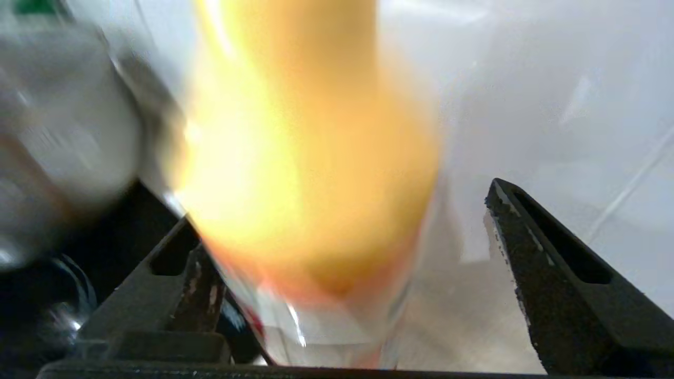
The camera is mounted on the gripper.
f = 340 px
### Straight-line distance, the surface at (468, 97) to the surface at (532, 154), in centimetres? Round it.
4 centimetres

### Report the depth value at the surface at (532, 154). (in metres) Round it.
0.15 metres

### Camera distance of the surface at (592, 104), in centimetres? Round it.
12 centimetres

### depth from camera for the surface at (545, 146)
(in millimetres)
144 millimetres

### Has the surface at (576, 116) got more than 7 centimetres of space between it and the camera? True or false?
true

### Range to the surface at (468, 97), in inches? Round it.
6 inches

